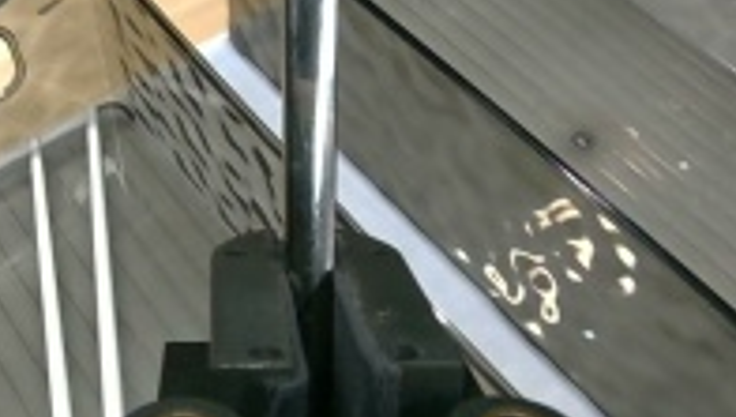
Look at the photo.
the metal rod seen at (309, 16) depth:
0.09 meters
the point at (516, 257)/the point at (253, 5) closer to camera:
the point at (516, 257)
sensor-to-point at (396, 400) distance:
0.08 meters
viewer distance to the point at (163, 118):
0.28 meters
